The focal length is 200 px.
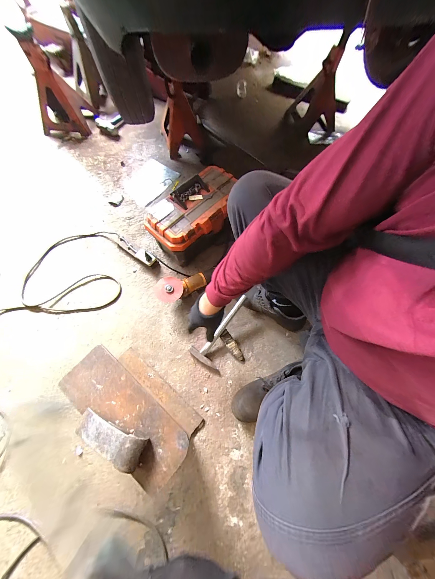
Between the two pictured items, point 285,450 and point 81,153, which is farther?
point 81,153

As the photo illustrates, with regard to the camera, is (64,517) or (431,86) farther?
(64,517)

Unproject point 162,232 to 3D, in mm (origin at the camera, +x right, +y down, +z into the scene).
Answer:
(-191, -197, 703)

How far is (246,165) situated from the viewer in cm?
138.2

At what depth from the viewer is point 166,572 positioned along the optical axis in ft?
0.72

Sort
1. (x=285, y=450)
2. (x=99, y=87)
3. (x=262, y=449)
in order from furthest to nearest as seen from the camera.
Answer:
(x=99, y=87) → (x=262, y=449) → (x=285, y=450)

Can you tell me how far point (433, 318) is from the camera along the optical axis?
0.19 m

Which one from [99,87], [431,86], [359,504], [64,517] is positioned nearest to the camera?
[431,86]

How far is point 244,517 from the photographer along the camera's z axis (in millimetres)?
591

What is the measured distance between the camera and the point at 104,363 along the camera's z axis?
0.49 meters

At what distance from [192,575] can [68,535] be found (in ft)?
2.10

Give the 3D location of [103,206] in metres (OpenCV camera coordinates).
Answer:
(-0.566, -0.413, 1.016)

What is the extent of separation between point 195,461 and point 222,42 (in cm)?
101.9

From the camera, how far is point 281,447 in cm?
27.0

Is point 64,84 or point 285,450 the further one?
point 64,84

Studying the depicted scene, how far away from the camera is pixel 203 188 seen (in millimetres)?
765

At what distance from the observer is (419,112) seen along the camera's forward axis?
16.7cm

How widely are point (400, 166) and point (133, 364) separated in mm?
799

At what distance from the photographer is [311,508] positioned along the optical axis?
21.3 cm

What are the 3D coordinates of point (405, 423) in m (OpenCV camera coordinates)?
(0.254, 0.182, 0.276)

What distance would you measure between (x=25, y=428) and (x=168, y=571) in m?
0.73

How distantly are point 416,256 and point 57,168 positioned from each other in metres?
1.73

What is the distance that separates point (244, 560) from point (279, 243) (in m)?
0.86
